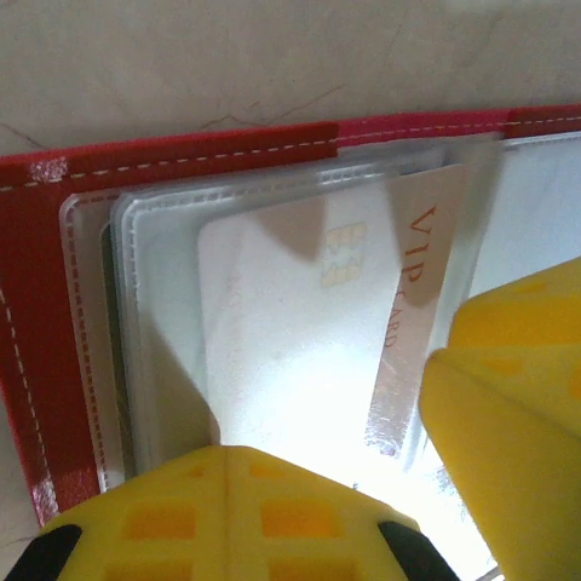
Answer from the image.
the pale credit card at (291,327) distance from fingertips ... 1.3 in
